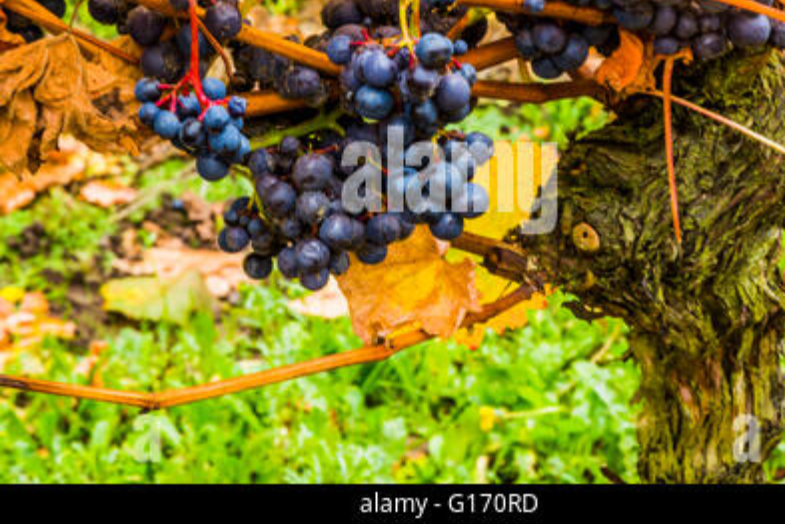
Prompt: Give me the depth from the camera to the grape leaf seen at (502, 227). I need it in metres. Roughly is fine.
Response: 0.70

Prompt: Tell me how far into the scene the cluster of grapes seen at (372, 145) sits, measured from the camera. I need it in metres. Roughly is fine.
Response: 0.56

